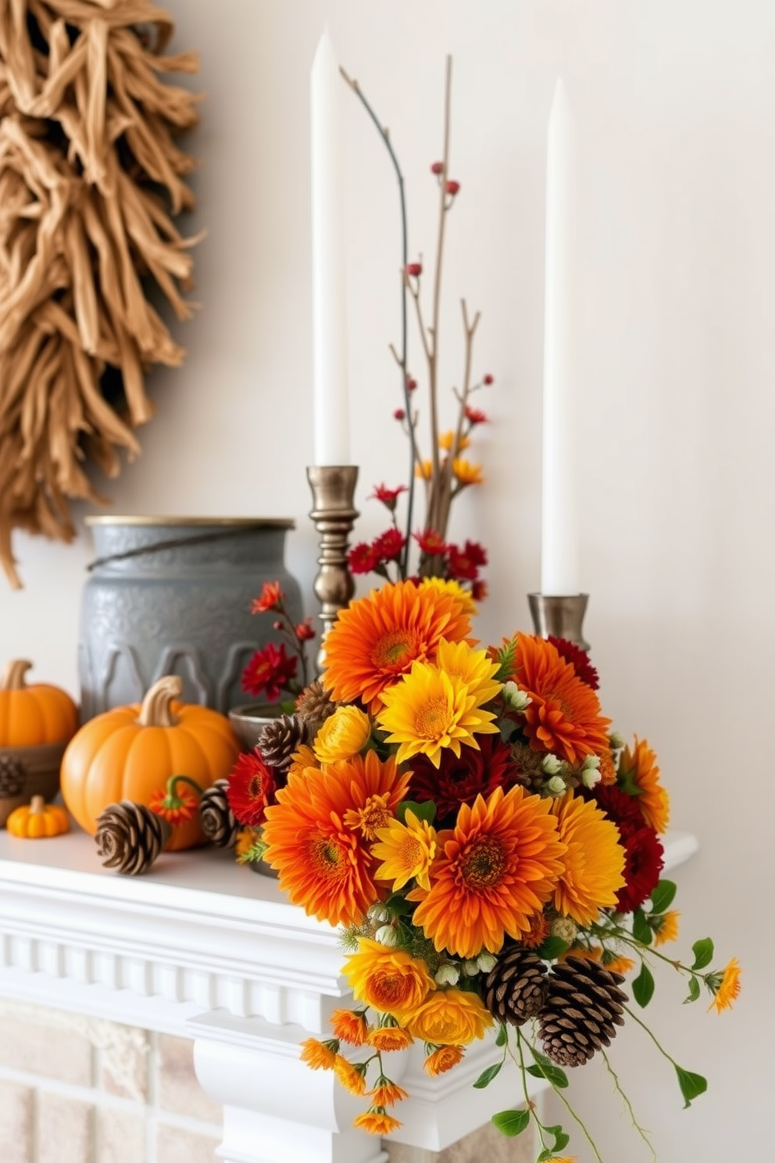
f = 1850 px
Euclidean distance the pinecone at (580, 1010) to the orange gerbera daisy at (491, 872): 8.3 cm
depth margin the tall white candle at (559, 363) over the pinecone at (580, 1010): 24.3 cm
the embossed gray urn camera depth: 128.9 cm
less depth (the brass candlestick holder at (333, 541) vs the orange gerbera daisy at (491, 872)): the orange gerbera daisy
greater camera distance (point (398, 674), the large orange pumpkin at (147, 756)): the large orange pumpkin at (147, 756)
